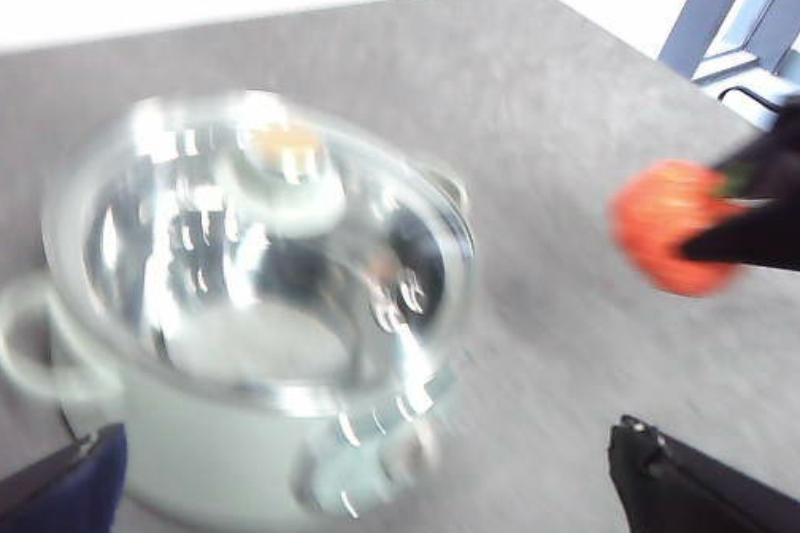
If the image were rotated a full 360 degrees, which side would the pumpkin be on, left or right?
right
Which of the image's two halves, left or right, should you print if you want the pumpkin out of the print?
left
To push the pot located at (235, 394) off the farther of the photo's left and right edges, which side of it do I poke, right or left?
left
